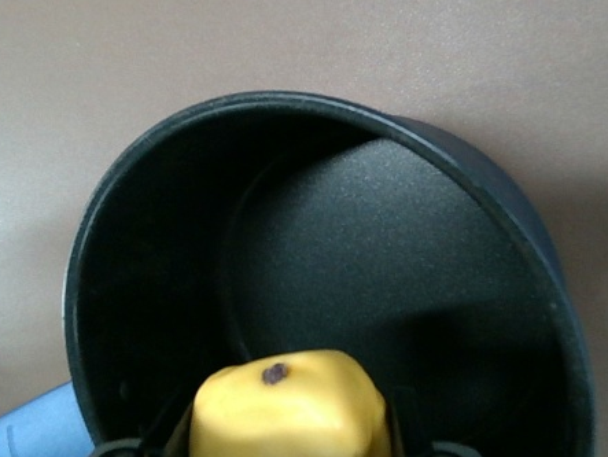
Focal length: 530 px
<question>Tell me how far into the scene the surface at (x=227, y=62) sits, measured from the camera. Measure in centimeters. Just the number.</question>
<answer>24.5</answer>
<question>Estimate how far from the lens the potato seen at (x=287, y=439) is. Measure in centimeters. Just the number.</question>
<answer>12.8</answer>
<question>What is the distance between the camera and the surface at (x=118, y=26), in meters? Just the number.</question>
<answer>0.269</answer>
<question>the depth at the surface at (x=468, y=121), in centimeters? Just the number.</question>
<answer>20.1</answer>
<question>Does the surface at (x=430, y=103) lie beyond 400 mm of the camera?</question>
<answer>No</answer>
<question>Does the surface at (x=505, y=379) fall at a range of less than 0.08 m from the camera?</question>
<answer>No</answer>
